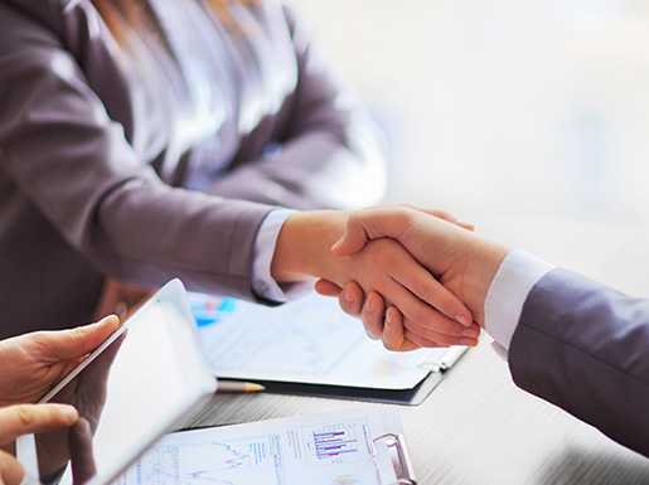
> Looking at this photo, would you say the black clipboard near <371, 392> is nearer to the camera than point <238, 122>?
yes
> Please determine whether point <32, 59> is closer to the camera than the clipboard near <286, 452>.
no
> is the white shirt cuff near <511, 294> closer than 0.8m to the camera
no
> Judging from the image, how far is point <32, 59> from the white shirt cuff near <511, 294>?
approx. 0.6m
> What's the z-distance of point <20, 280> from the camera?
approx. 1.4m
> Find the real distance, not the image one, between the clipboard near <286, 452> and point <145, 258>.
approx. 0.4m
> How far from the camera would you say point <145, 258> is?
approx. 1.3m
